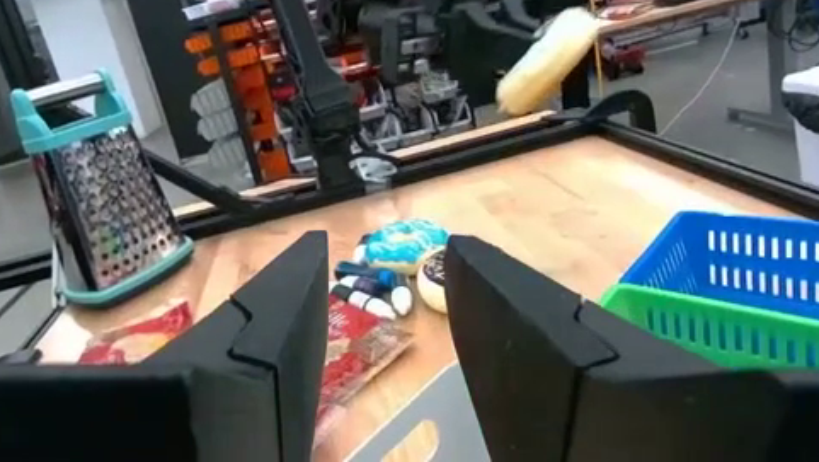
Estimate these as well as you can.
jaw tips to the blue basket near column 789, row 266 forward along the approach axis: 20.5 cm
the blue basket near column 789, row 266 height off gripper centerline, wrist view: 13.0 cm down
the blue basket near column 789, row 266 lateral displacement from the gripper axis: 28.2 cm to the right
